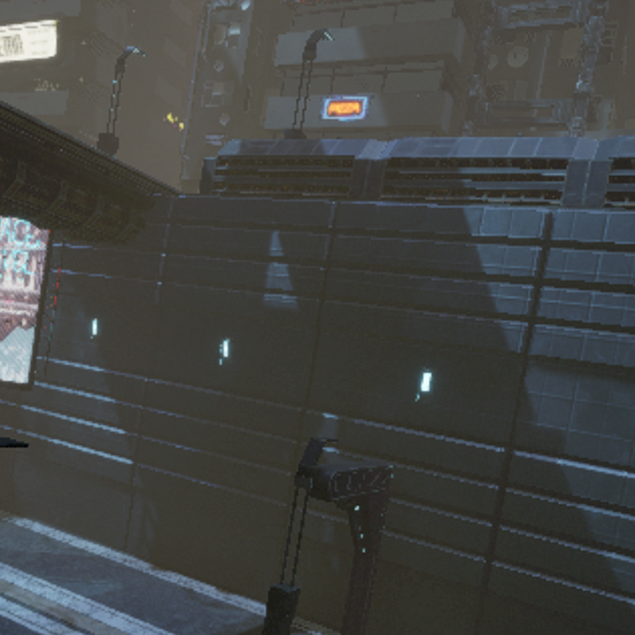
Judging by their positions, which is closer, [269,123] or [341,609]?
[341,609]

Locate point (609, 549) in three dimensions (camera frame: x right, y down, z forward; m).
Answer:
(6.89, 5.46, 14.12)

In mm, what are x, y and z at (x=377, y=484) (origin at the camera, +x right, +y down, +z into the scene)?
(1577, 4352, 16024)

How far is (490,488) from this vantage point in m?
15.5

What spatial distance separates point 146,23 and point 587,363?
43137 millimetres

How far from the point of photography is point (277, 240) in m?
19.8

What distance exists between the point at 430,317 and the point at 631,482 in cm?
641

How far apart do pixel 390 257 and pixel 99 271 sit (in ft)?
35.6

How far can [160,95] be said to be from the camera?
165 feet

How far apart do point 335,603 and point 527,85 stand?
78.9ft

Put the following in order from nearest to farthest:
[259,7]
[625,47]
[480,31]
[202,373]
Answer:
[202,373] < [480,31] < [625,47] < [259,7]

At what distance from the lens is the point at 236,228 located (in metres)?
20.7

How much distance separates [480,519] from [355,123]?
799 inches

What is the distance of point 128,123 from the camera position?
47638 millimetres

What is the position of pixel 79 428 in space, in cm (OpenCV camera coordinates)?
(-822, 400, 2262)

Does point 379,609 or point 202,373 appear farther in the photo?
point 202,373

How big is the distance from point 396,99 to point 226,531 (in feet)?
65.6

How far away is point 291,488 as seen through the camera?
728 inches

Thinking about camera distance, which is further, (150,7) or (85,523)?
(150,7)

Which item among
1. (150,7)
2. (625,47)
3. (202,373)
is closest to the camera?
(202,373)

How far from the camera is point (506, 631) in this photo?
14851mm

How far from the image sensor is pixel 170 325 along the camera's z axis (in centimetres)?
2161

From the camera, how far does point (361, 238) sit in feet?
60.5
